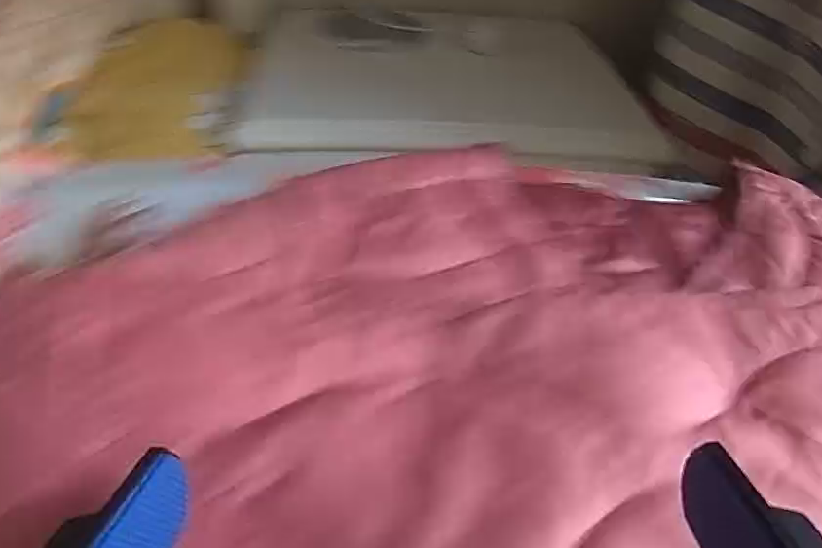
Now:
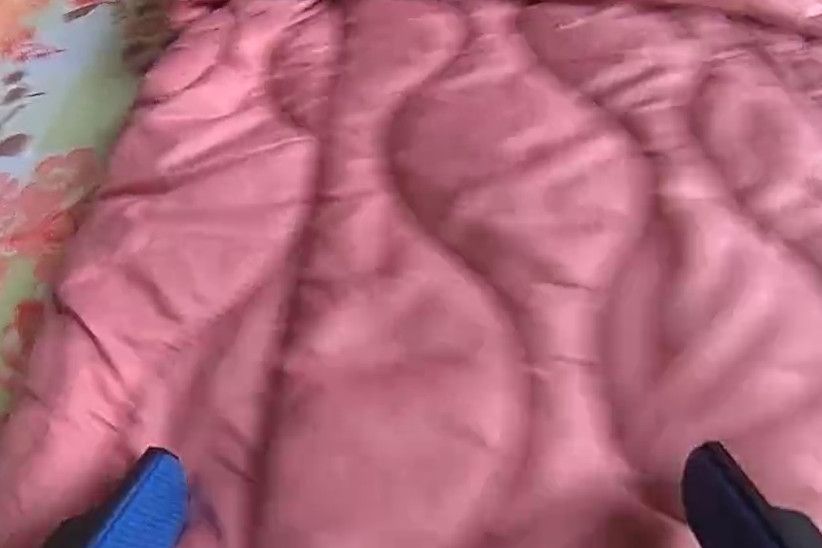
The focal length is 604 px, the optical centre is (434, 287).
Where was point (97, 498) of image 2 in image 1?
on the gripper
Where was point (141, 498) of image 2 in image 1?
on the gripper
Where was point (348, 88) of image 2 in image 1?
out of view
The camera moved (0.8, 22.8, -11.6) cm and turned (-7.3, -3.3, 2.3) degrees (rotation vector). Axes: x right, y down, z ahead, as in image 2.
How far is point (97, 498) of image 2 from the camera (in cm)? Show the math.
Match in image 1: it moves with the camera, so can't triangulate
Depth: about 9.6 cm
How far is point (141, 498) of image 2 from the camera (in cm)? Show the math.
Match in image 1: it moves with the camera, so can't triangulate
Depth: about 8.7 cm
